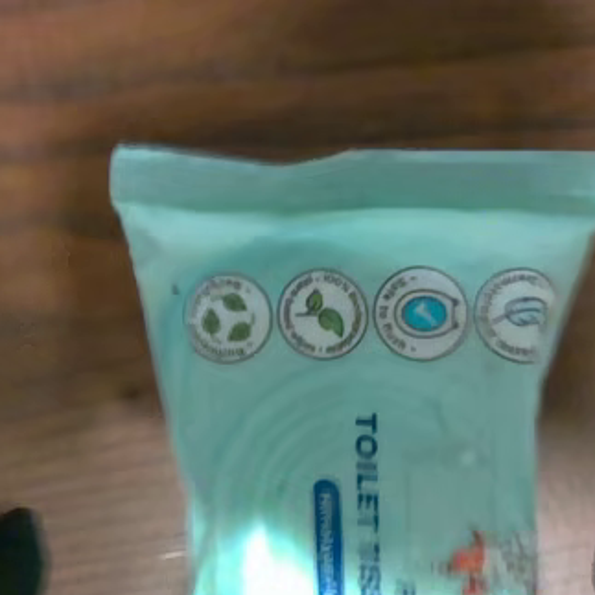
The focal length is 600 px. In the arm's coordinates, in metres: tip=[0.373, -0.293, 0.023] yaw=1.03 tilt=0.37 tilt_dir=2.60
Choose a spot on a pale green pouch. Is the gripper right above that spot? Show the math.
Pale green pouch: at (360, 275)
Going straight down, the gripper lands at: (311, 543)
Gap right in the picture ≈ 0.007 m
Gap up in the picture ≈ 0.043 m
Picture right, in the arm's axes = (cos(yaw), sin(yaw)) = (cos(1.03), sin(1.03)) = (0.515, 0.857)
Picture up, in the arm's axes = (-sin(yaw), cos(yaw)) = (-0.857, 0.515)
Move = gap right × picture right + gap up × picture up = 0.007 × (0.515, 0.857) + 0.043 × (-0.857, 0.515) = (-0.033, 0.028) m
New position = tip + move = (0.373, -0.293) + (-0.033, 0.028) = (0.340, -0.265) m
Distance to move = √((-0.033)² + 0.028²) = 0.043 m
Lined up (within 0.02 m)? 0.043 ≥ 0.02, so no
